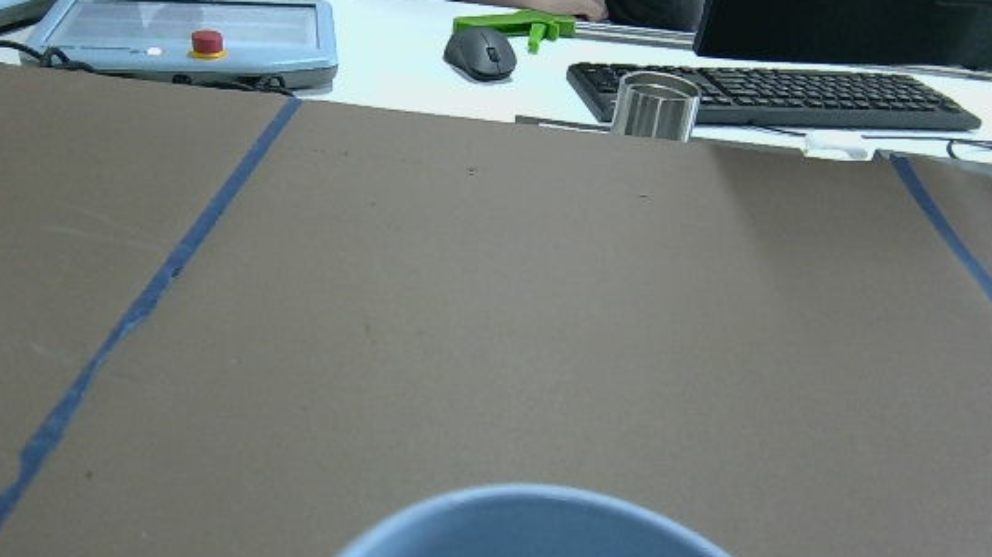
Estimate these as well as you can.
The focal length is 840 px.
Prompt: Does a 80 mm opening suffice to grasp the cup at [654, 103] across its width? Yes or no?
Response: Yes

